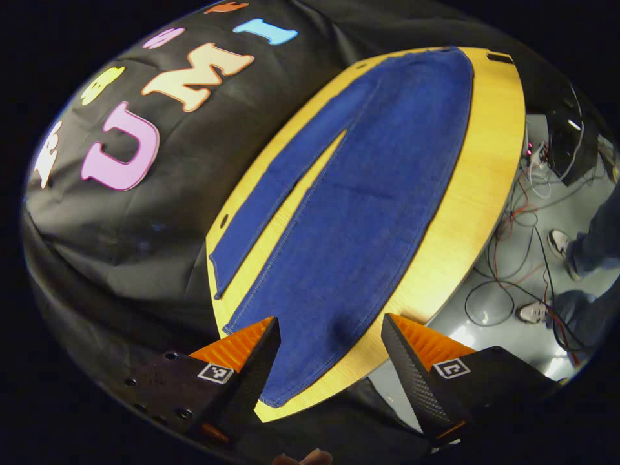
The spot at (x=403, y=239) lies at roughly 18cm from the camera.
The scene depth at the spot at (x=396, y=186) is 21cm.
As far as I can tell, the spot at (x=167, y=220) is 66cm from the camera.
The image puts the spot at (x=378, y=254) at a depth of 19cm.
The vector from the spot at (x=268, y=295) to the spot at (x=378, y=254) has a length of 18cm.
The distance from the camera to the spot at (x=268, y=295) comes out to 29cm.
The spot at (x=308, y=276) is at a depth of 25cm.
